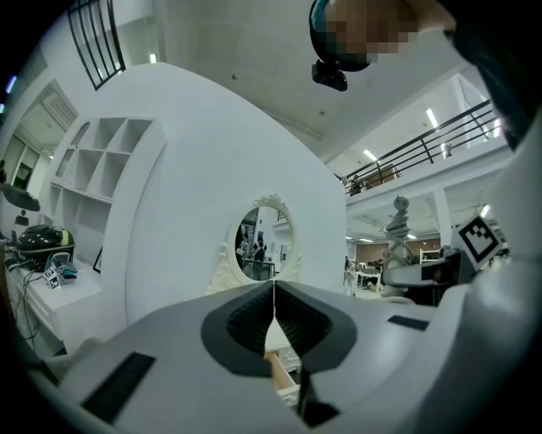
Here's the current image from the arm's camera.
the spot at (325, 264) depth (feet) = 3.6
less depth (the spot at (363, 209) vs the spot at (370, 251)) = spot at (363, 209)
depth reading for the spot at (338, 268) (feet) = 3.7
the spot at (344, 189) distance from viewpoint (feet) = 4.7
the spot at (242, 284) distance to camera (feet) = 2.6
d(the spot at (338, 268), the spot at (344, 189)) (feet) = 3.1
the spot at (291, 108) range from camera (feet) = 13.0
